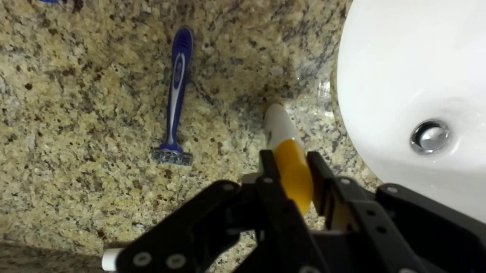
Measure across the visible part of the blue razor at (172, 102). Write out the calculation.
Actual span: about 11.1 cm
Edges: (172, 163), (173, 42)
Apparent span = sqrt((173 - 172)^2 + (163 - 42)^2) = 121 px
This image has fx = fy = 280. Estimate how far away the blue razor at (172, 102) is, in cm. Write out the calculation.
Depth = focal length * actual span / apparent span = 280 * 11.1 / 121 = 25.7 cm
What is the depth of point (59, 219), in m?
0.318
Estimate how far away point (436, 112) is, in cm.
38.4
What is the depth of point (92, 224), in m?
0.316
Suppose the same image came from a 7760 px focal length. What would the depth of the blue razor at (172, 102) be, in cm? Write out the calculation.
Depth = focal length * actual span / apparent span = 7760 * 11.1 / 121 = 711.9 cm
